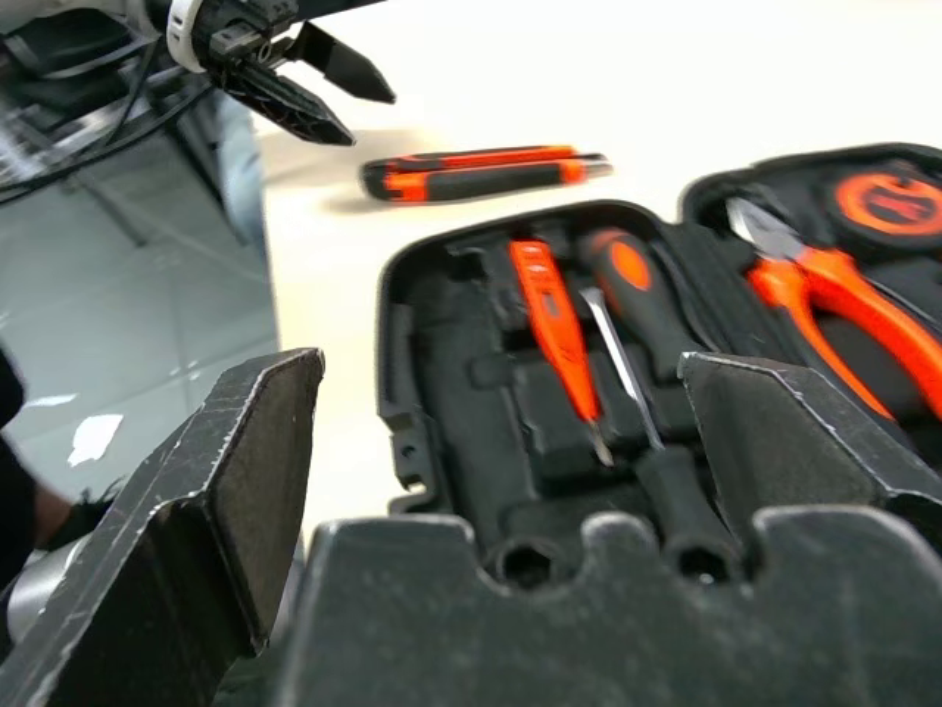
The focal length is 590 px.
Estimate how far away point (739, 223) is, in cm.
27.5
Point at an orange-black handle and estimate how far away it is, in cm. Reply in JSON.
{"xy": [626, 271], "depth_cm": 26.1}
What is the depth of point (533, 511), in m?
0.214
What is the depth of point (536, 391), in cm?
23.1
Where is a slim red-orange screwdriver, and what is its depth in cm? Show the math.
Location: (552, 315)
Endpoints: (546, 358), (585, 343)
Apparent size = √((585 - 546)² + (358 - 343)²) = 42 px
True size ≈ 1.8 cm
Distance = focal length · true size / apparent size = 590 · 1.8 / 42 = 25.3 cm
